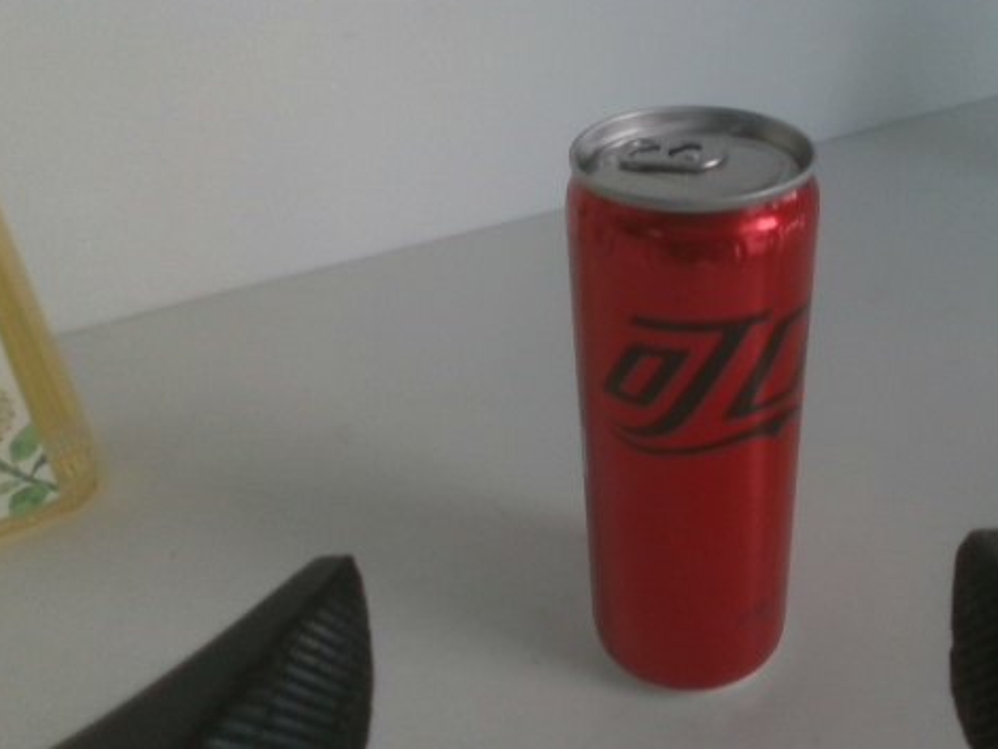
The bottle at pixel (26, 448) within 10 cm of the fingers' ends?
nope
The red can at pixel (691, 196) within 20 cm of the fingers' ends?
yep
